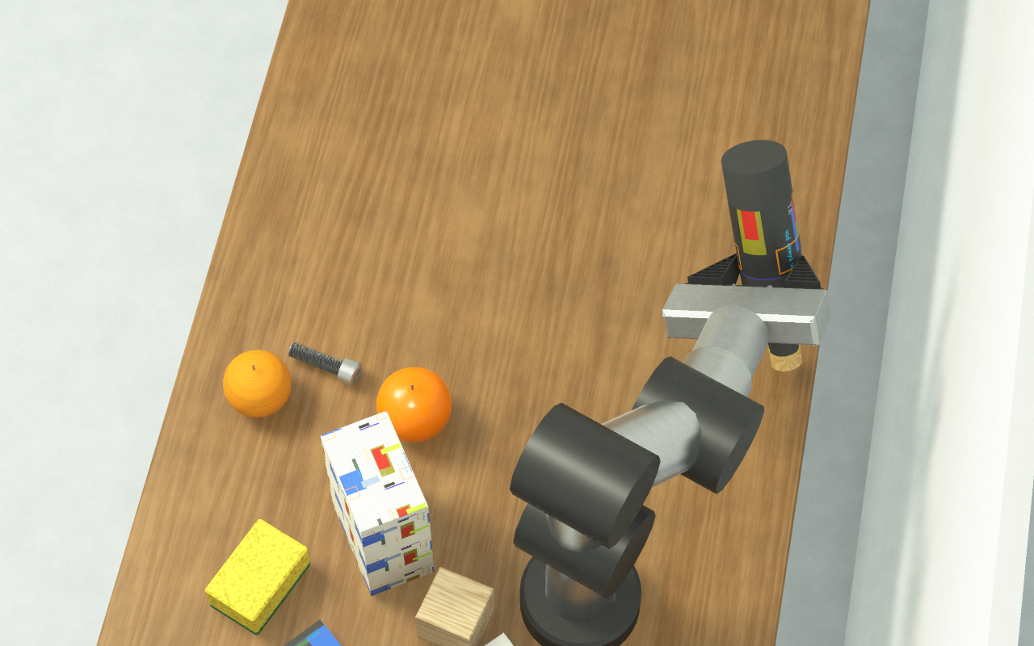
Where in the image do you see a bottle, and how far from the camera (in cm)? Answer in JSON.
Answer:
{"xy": [763, 224], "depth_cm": 205.7}

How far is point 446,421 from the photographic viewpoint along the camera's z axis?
2140 millimetres

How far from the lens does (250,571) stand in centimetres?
206.1

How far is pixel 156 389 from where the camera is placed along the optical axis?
2947mm

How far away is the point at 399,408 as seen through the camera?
6.942 feet

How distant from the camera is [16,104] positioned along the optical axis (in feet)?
10.362

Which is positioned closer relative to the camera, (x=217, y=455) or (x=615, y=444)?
(x=615, y=444)

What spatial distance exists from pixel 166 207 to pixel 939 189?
3.607ft

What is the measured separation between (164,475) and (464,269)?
1.187 ft

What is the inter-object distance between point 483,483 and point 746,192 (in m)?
0.376

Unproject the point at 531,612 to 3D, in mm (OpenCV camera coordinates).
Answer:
(14, 263, 2046)

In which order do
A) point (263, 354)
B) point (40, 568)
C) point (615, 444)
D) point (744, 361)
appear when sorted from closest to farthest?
point (615, 444)
point (744, 361)
point (263, 354)
point (40, 568)

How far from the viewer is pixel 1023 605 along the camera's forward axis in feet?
9.197

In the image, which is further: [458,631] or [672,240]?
[672,240]

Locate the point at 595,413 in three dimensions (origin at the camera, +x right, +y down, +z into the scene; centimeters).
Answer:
(7.6, 8.8, 218.0)

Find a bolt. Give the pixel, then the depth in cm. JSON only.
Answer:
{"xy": [328, 363], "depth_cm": 218.5}

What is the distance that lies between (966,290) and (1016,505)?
0.508 metres

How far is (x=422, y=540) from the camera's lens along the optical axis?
2028 mm

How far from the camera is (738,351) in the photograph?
6.461 ft
